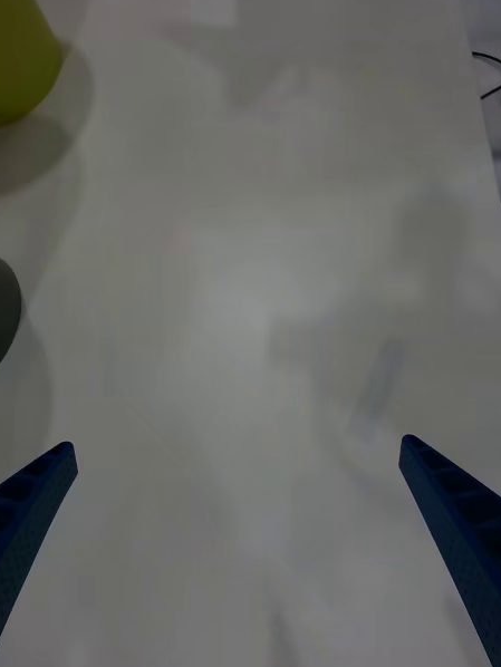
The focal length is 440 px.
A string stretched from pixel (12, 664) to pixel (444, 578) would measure 31.7 cm.
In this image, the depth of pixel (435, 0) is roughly 44.7 cm.
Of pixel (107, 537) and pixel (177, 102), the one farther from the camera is pixel (177, 102).
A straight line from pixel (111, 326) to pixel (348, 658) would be 30.8 cm long.
